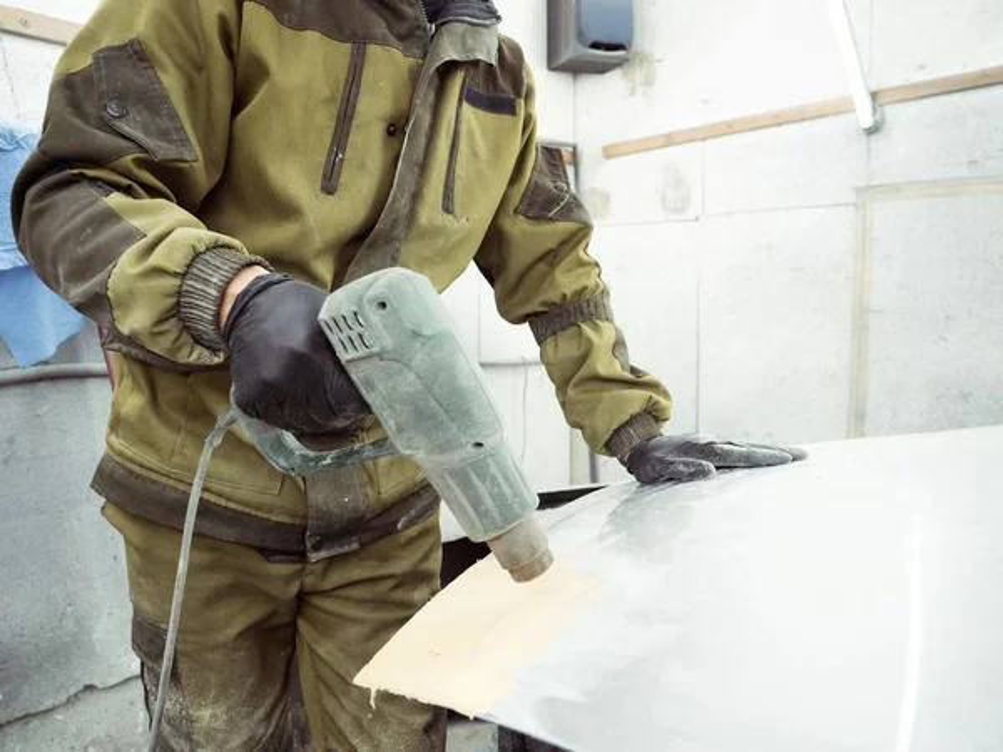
(1) What's the z-distance of the tool handle from the camera? Answer in a sentence.
Solution: The camera is separated from the tool handle by 87.0 cm.
(2) how far point (428, 575) from the dark work glove seen at (701, 458)
Answer in a sentence.
Solution: The vector from point (428, 575) to the dark work glove seen at (701, 458) has a length of 32.8 cm.
(3) Which has the larger distance to the camera, the heat gun or point (428, 575)? Answer in a sentence.
Solution: Of the heat gun and point (428, 575), the one sitting further away is point (428, 575).
(4) Is the jacket sleeve cuff seen at (209, 293) at less than 60 cm from the camera?
Solution: No.
